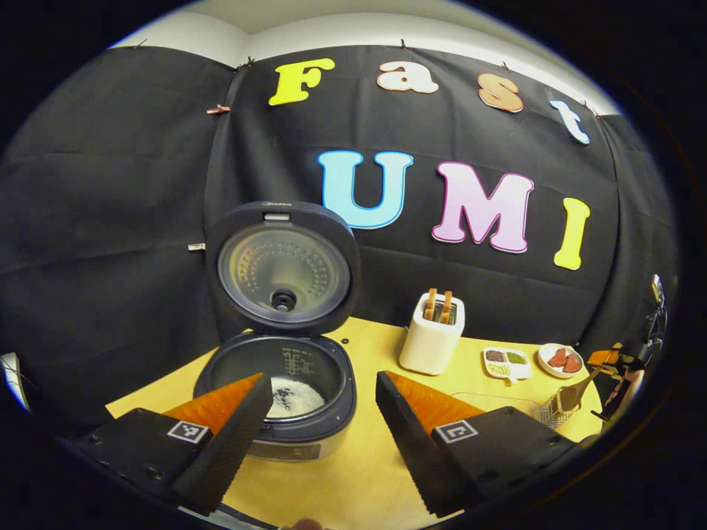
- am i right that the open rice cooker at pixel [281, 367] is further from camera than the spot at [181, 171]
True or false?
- False.
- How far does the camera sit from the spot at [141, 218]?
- 22.3 inches.
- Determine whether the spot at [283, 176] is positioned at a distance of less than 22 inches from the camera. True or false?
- False.
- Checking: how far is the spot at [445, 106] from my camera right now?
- 24.5 inches.
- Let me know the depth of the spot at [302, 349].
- 15.2 inches.
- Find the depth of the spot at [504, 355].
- 22.1 inches.
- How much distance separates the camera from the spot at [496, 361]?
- 21.1 inches.
